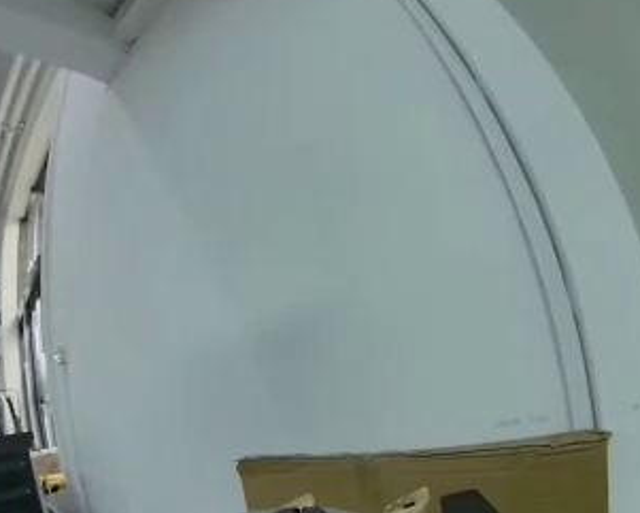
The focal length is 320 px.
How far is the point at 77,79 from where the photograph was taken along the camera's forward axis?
228.9 cm

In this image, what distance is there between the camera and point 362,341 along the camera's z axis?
47.6 cm

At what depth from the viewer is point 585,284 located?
0.314 meters

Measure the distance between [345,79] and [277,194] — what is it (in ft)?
0.842

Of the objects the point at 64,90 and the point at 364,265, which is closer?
the point at 364,265

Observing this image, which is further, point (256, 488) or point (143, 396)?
point (143, 396)

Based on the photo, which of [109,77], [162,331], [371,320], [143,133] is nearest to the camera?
[371,320]

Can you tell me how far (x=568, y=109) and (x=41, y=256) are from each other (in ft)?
8.984

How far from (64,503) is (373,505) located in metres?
2.018

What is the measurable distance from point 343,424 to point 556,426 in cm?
30.7

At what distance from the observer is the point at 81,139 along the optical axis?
1.669 meters

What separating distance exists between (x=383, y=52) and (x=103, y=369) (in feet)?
4.261

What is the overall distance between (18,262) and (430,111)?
22.745 feet

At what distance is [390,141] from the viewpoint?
53.2 centimetres

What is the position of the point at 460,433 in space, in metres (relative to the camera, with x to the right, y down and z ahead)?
(0.192, 0.226, 0.363)

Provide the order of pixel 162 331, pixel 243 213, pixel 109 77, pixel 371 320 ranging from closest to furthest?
pixel 371 320 < pixel 243 213 < pixel 162 331 < pixel 109 77

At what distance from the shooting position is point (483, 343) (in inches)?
15.05

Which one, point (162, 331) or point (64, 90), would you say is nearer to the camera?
point (162, 331)

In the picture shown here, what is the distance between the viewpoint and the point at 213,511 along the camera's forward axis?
1.883 ft

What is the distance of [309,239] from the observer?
57.5cm

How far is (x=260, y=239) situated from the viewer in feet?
2.104

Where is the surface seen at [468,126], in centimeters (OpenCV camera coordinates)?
(21.9, -20.1, 46.6)

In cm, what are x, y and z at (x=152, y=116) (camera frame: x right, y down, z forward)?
(-58.0, -52.3, 107.2)
